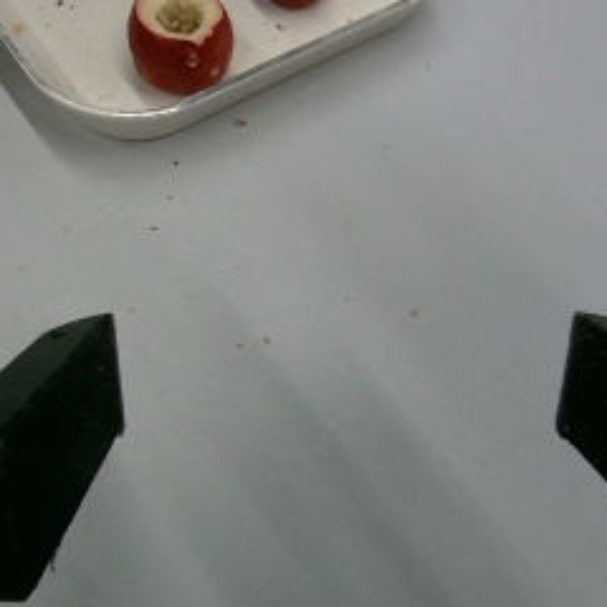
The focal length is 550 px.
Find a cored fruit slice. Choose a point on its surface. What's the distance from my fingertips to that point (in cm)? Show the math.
Where the fingertips would meet: pixel (333, 335), depth ≈ 11.2 cm
Cored fruit slice: pixel (180, 36), depth ≈ 15.2 cm
Ahead = object depth − fingertip depth = 15.2 − 11.2 = 4.0 cm
Right of the fingertips ≈ -3.9 cm
Down from the fingertips ≈ -8.0 cm
Total distance = √(ahead² + right² + down²) = √(4.0² + (-3.9)² + (-8.0)²) = 9.8 cm
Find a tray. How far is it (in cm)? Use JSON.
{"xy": [61, 36], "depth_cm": 17.2}
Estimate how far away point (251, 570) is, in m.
0.125
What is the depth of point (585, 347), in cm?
8.5
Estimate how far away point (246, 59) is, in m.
0.179
